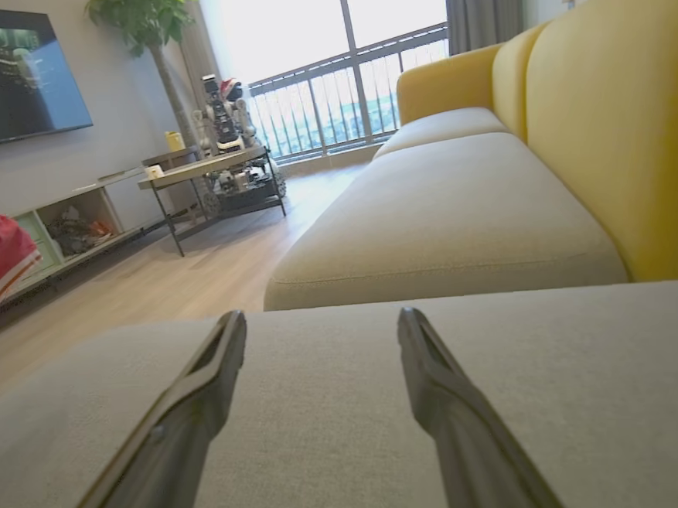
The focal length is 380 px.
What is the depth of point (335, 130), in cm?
389.9
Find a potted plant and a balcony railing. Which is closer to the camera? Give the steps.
Potted plant: pixel (138, 5), depth ≈ 276.4 cm
Balcony railing: pixel (324, 107), depth ≈ 382.9 cm
Comparison: 276.4 < 382.9
Closer: potted plant
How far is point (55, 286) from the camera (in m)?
2.42
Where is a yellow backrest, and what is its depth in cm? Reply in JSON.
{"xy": [667, 101], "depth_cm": 40.6}
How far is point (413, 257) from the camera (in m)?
0.60
